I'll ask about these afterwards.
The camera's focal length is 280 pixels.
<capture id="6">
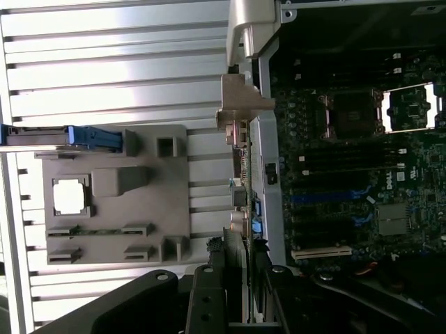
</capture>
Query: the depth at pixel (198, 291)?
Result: 9.1cm
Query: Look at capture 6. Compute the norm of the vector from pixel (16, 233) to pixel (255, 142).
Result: 40.1cm
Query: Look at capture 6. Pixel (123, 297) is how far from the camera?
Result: 8.7cm
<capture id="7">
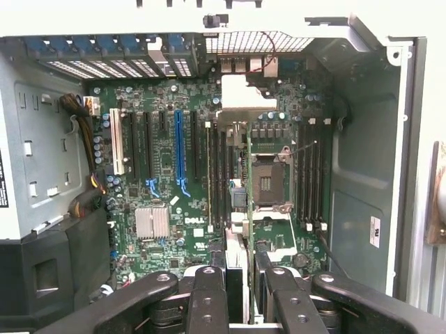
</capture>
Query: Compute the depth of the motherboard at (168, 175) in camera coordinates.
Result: 37.3cm
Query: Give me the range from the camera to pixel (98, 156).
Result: 36.4cm
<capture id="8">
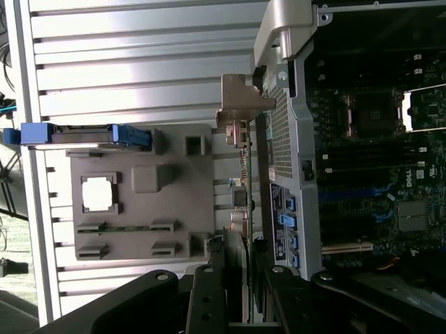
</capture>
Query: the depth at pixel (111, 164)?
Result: 42.2cm
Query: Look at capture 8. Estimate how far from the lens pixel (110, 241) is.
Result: 42.5cm
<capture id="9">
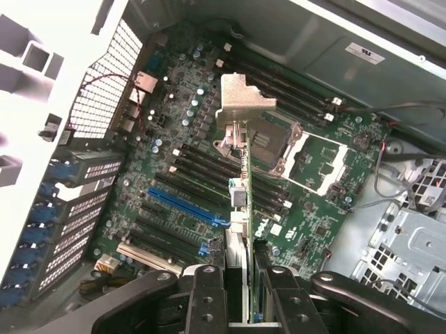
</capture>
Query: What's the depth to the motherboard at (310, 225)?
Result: 35.2cm
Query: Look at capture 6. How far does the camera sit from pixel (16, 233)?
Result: 42.0cm
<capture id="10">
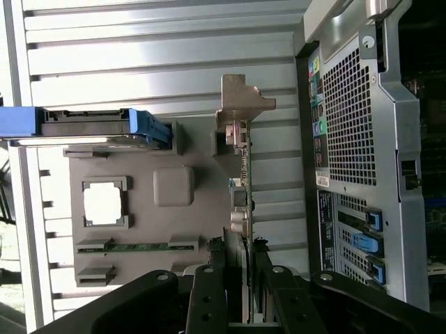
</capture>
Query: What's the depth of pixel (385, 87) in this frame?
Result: 19.2cm
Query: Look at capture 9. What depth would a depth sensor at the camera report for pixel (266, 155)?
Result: 34.0cm
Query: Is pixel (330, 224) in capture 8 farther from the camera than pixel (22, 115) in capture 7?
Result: yes
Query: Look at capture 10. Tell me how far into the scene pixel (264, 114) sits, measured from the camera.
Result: 34.8cm
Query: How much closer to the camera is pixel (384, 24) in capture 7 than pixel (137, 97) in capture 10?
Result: 13.0cm
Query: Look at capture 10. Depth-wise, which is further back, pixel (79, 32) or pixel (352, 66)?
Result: pixel (79, 32)
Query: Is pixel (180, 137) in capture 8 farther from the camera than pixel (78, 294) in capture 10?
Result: yes
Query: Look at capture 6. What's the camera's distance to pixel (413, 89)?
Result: 40.0cm
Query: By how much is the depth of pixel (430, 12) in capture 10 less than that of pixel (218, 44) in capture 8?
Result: 12.6cm
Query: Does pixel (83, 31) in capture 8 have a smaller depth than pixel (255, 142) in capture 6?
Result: no
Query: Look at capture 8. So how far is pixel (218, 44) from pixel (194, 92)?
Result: 8.2cm
